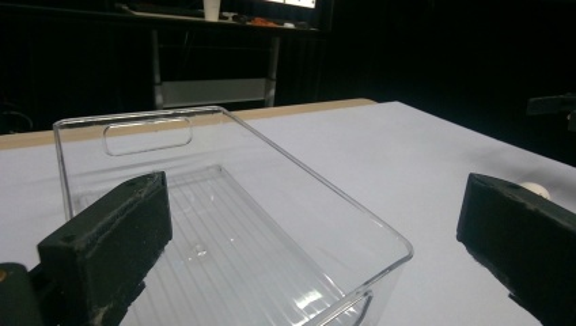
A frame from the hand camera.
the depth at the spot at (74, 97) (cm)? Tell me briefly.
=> 122.2 centimeters from the camera.
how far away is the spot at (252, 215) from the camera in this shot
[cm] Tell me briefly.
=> 30.1 centimeters.
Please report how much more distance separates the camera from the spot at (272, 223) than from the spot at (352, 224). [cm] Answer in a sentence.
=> The spot at (272, 223) sits 8.3 centimeters further back.
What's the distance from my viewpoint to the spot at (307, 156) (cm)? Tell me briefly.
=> About 43.6 centimeters from the camera.
